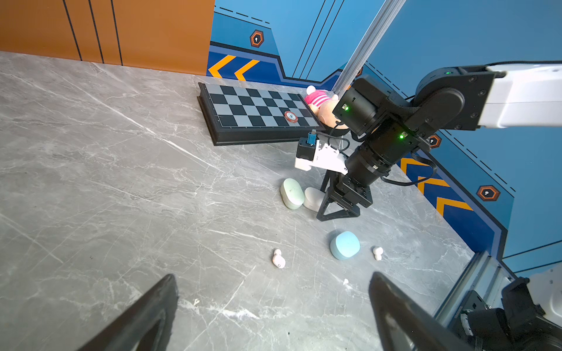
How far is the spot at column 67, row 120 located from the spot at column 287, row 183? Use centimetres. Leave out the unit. 39.4
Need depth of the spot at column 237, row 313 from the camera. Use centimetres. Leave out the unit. 26.2
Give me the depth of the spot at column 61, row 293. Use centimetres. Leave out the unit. 21.3
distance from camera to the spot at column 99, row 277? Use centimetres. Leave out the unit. 23.2
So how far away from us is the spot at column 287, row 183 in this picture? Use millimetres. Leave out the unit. 399
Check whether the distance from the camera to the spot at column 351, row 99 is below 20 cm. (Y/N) N.
